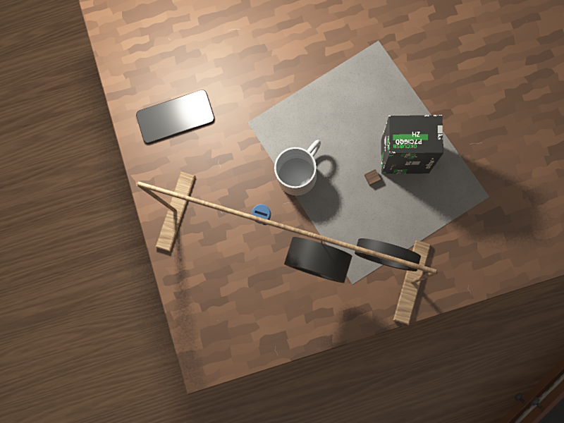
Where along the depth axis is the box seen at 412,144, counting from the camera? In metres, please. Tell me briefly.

Roughly 1.13 metres.

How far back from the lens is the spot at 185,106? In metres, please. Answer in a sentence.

I'd say 1.33 metres.

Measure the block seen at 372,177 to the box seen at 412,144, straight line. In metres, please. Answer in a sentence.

It comes to 0.16 metres.

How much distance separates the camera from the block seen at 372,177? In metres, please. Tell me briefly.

Roughly 1.28 metres from the viewpoint.

